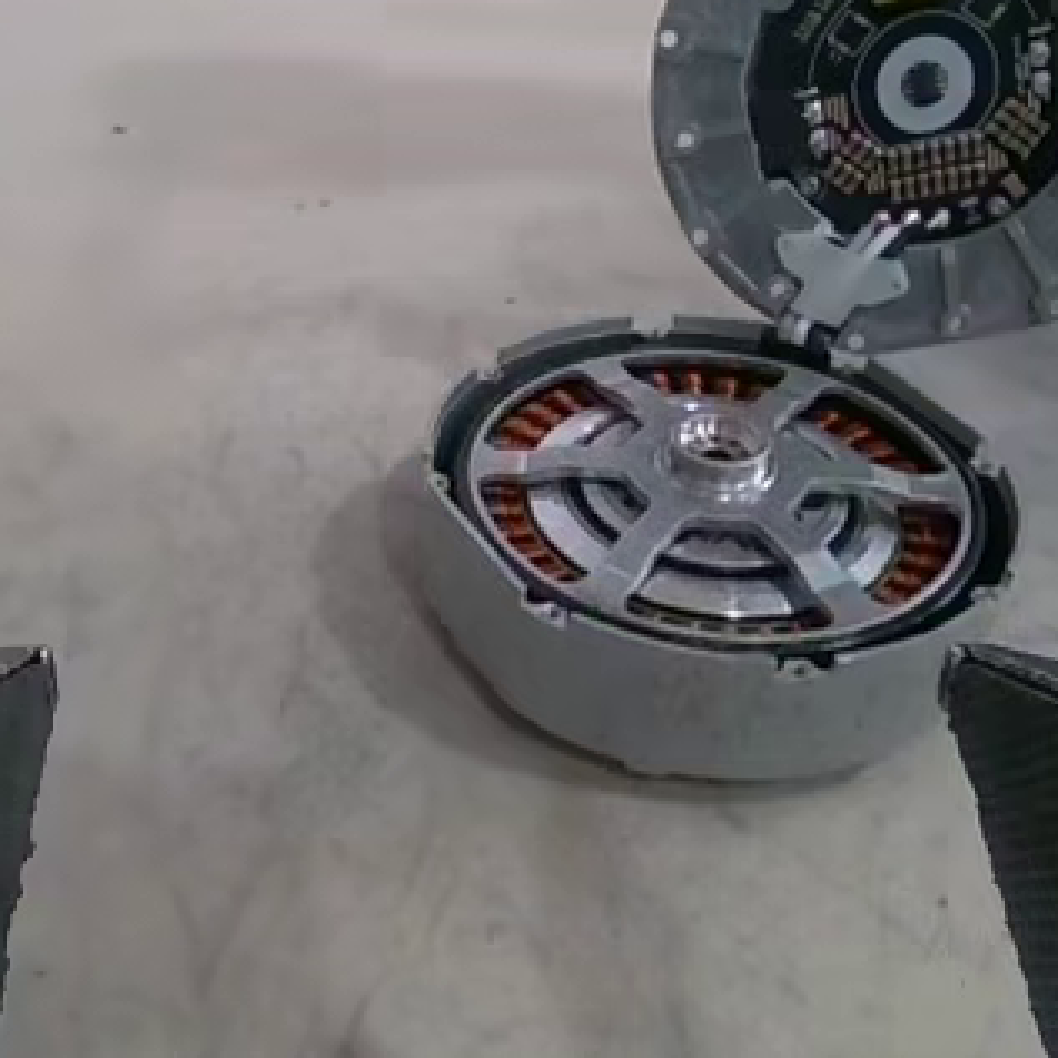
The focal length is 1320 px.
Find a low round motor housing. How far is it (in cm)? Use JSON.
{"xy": [709, 552], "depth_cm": 18.9}
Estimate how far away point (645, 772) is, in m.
0.188
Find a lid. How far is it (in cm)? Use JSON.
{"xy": [946, 35], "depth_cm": 21.2}
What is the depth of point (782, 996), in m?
0.160
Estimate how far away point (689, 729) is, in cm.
17.7
